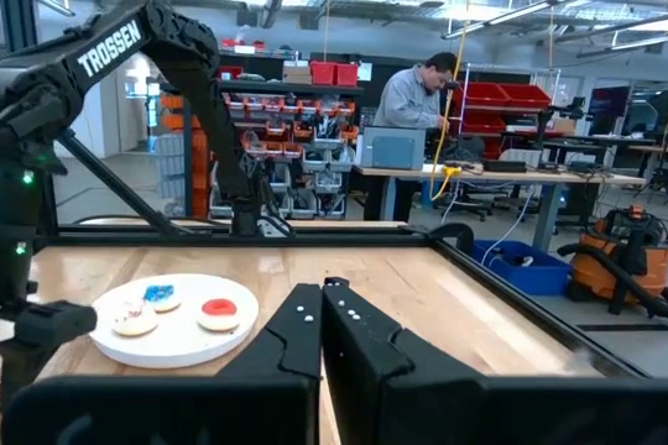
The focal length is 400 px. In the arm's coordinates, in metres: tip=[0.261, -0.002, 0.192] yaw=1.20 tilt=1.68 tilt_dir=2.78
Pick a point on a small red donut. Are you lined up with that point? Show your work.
Small red donut: at (219, 307)
Going straight down, the gripper lands: below the picture
Error right in the picture ≈ -0.079 m
Error up in the picture ≈ 0.325 m
Picture right, in the arm's axes = (cos(yaw), sin(yaw)) = (cos(1.20), sin(1.20)) = (0.362, 0.932)
Picture up, in the arm's axes = (-sin(yaw), cos(yaw)) = (-0.932, 0.362)
Move = error right * picture right + error up * picture up = -0.079 * (0.362, 0.932) + 0.325 * (-0.932, 0.362) = (-0.331, 0.044) m
Goal = tip + move = (0.261, -0.002) + (-0.331, 0.044) = (-0.070, 0.042) m
Distance to move = sqrt((-0.331)^2 + 0.044^2) = 0.334 m
Lined up (within 0.02 m)? 0.334 >= 0.02, so no
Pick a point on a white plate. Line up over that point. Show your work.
White plate: at (181, 345)
Going straight down, the gripper lands: below the picture
Error right in the picture ≈ -0.110 m
Error up in the picture ≈ 0.269 m
Picture right, in the arm's axes = (cos(yaw), sin(yaw)) = (cos(1.20), sin(1.20)) = (0.362, 0.932)
Picture up, in the arm's axes = (-sin(yaw), cos(yaw)) = (-0.932, 0.362)
Move = error right * picture right + error up * picture up = -0.110 * (0.362, 0.932) + 0.269 * (-0.932, 0.362) = (-0.291, -0.005) m
Goal = tip + move = (0.261, -0.002) + (-0.291, -0.005) = (-0.030, -0.007) m
Distance to move = sqrt((-0.291)^2 + (-0.005)^2) = 0.291 m
Lined up before the move (within 0.02 m)? 0.291 >= 0.02, so no
